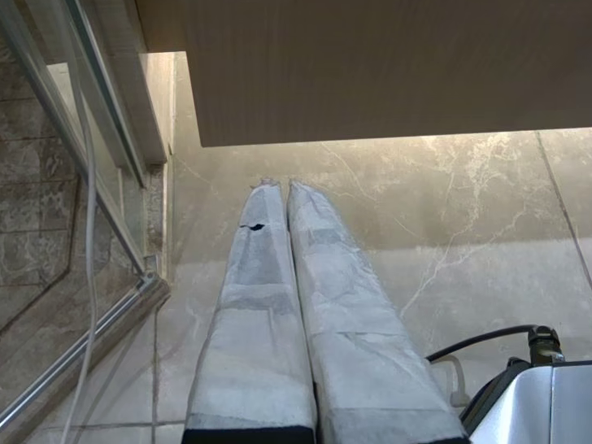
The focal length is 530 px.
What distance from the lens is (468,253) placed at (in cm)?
67.9

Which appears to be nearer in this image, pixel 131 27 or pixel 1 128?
pixel 131 27

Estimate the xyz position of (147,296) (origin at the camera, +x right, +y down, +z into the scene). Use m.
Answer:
(-0.167, 0.083, 0.574)

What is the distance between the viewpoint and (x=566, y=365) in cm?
41.1

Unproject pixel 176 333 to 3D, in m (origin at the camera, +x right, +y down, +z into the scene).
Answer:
(-0.138, 0.127, 0.587)

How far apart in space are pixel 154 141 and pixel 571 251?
52.9cm

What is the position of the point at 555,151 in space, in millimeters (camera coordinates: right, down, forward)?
(352, -97, 773)

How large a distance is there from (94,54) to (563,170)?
62.3 centimetres

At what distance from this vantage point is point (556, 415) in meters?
0.399

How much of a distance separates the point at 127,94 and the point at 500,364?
0.482 m

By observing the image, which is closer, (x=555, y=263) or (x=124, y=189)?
(x=124, y=189)

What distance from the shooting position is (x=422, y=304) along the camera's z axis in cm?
64.0

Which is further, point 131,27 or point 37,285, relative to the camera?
point 37,285

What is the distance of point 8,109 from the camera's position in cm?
68.1

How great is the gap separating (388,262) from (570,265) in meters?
0.223

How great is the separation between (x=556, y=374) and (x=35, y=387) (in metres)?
0.471

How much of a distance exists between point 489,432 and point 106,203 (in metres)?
0.333

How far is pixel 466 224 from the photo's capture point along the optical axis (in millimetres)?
697

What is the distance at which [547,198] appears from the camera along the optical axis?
28.86 inches

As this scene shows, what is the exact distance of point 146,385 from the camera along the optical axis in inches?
21.87

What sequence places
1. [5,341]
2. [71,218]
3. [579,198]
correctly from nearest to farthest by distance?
[5,341]
[71,218]
[579,198]

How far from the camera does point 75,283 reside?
1.906 feet

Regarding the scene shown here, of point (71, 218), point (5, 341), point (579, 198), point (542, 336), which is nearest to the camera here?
point (542, 336)
